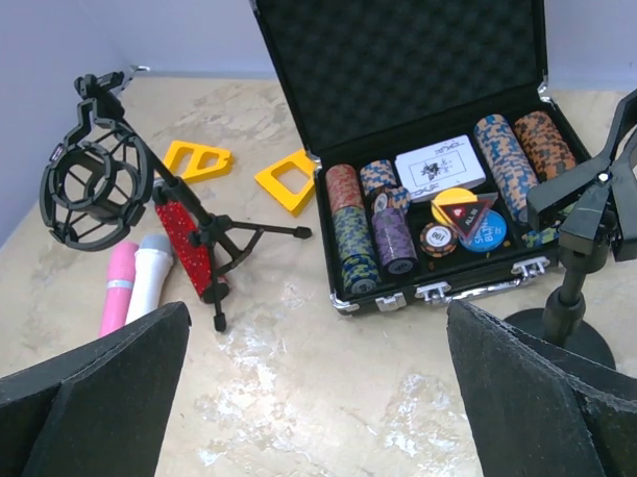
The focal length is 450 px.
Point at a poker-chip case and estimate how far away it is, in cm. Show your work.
Location: (397, 70)
Opposite edges: (317, 161), (550, 99)
Size in pixels = √((550 − 317)² + (161 − 99)²) = 241 px
True size ≈ 28.6 cm
Depth = focal length × true size / size in pixels = 450 × 28.6 / 241 = 53.4 cm
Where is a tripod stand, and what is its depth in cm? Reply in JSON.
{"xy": [610, 221], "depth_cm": 19.4}
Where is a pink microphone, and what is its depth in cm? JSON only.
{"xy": [121, 265], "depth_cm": 59.8}
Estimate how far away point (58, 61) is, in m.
0.839
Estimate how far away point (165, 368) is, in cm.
12.5
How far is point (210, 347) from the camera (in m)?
0.539
